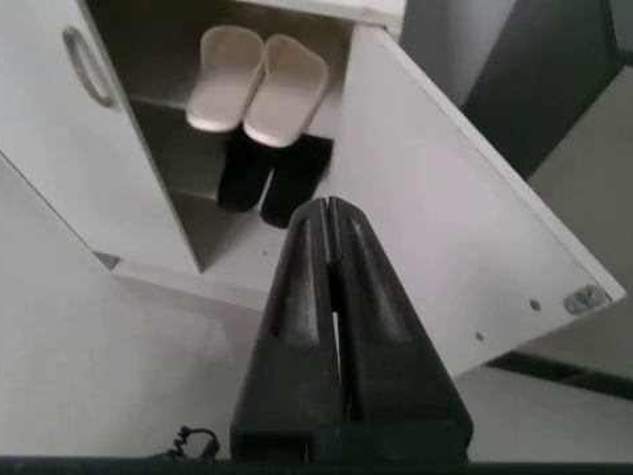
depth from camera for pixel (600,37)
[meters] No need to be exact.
0.38 m.
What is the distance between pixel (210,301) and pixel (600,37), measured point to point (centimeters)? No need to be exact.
96 cm.
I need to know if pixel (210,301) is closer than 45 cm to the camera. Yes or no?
No.
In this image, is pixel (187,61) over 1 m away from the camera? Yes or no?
No.
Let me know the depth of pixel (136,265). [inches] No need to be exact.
44 in.
